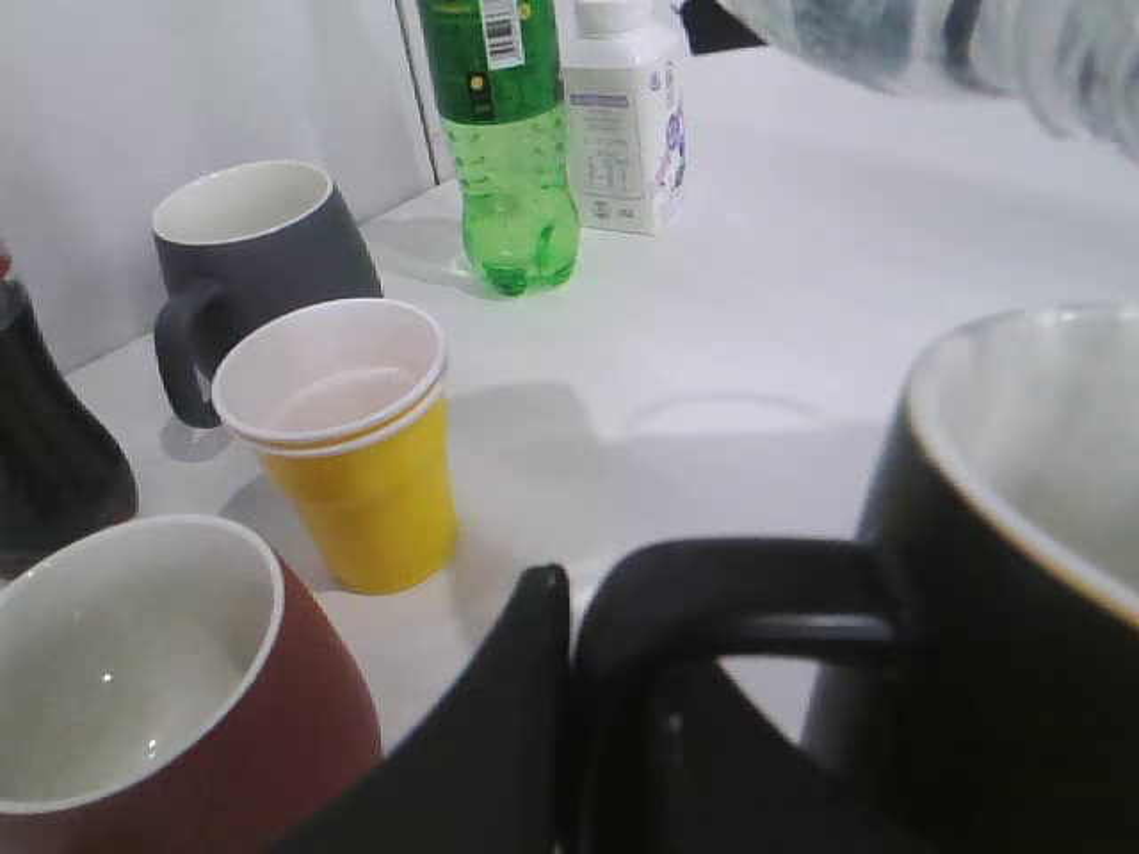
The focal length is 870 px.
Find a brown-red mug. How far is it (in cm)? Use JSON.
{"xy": [143, 712], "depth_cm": 24.6}
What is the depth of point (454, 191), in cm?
59.9
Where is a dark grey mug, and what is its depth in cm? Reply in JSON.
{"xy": [250, 258], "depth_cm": 36.1}
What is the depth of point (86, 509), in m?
0.322
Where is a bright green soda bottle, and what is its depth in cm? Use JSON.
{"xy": [499, 143], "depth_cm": 42.8}
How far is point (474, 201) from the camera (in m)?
0.455
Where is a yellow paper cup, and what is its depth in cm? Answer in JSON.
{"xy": [347, 445], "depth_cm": 25.7}
